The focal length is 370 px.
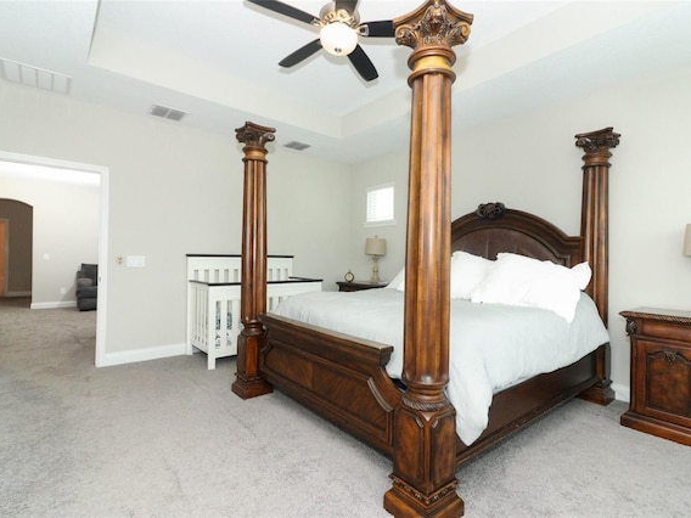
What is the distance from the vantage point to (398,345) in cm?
188

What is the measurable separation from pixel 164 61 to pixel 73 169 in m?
1.50

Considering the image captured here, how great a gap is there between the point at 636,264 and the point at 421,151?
2.46 meters

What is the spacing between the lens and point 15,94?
3.40 m

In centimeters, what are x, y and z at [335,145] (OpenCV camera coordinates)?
(-13, -151, 486)

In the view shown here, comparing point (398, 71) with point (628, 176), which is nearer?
point (628, 176)

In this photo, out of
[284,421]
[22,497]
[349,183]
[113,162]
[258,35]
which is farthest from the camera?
[349,183]

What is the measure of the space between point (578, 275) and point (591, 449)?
1250mm

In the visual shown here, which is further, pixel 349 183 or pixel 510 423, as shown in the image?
pixel 349 183

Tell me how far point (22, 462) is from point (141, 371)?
5.36ft

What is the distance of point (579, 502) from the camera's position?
5.44ft

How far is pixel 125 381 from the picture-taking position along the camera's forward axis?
334 centimetres

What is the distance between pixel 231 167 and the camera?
4.64m

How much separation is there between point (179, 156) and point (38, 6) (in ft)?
6.60

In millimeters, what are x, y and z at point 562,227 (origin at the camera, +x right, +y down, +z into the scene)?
(2011, -287, 3328)

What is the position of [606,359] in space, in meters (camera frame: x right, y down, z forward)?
(2.11, 0.81, 2.90)

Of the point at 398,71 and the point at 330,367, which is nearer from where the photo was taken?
the point at 330,367

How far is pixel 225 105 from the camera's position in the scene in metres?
3.69

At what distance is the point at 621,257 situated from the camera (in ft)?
9.70

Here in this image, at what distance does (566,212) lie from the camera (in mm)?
3315

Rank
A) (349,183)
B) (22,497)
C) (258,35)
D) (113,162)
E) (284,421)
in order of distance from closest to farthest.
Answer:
(22,497) → (284,421) → (258,35) → (113,162) → (349,183)

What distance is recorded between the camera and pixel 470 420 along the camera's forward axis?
1.61 metres

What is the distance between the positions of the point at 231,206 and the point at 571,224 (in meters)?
3.76
